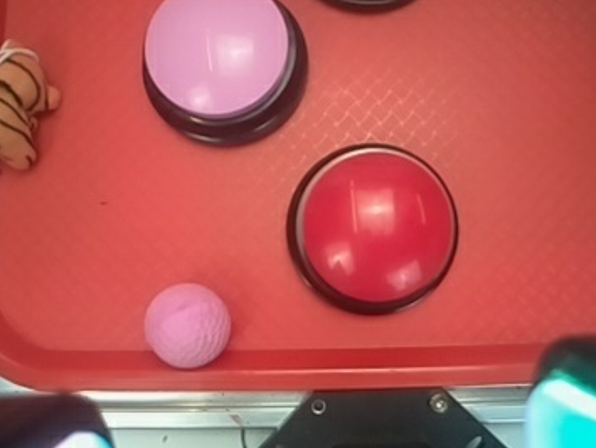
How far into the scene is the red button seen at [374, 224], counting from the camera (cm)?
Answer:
approximately 25.7 cm
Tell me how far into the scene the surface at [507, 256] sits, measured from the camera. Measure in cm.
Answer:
approximately 28.8 cm
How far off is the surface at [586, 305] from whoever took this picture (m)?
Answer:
approximately 0.285 m
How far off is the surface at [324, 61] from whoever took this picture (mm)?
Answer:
approximately 302 mm
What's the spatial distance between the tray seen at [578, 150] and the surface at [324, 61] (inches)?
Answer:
approximately 5.8 in
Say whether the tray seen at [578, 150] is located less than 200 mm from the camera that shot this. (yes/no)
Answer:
no
